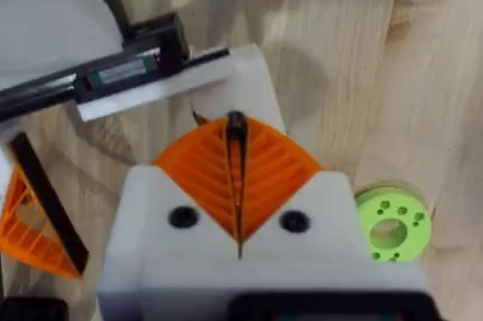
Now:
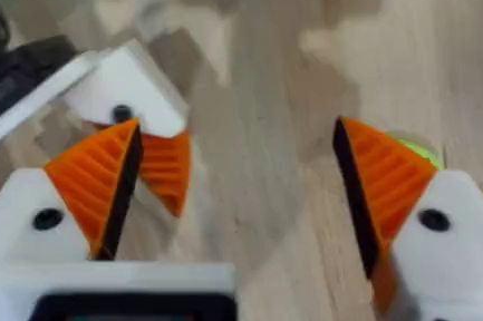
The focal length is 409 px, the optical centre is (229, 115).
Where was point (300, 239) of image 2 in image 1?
hidden
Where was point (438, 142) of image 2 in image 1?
[433, 201]
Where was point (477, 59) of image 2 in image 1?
out of view
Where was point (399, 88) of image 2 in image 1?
[419, 144]
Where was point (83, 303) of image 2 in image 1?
on the gripper
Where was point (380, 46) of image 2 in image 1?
[417, 102]
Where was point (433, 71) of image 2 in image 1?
[452, 139]
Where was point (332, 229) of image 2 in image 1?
hidden
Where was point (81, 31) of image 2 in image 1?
out of view
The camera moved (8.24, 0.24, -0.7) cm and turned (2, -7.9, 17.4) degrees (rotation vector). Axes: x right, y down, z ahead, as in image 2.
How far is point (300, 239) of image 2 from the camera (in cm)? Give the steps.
In image 1: hidden, so can't triangulate
Estimated depth ≈ 42.0 cm
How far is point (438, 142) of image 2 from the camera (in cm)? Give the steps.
In image 1: (433, 201)
Lens distortion: small
With the camera's turn undone = (433, 201) rotated by (-2, 7.9, -17.4) degrees = (531, 144)
Parallax in x = 531 - 438 = 93 px
Pixels from centre = 531 - 229 = 302 px
Depth = (focal length * move right - pixels from centre * move ahead) / parallax = (409 * 8.24 - 302 * (-0.7)) / 93 = (3370.16 - (-211.4)) / 93 = 3581.56 / 93 = 38.5 cm
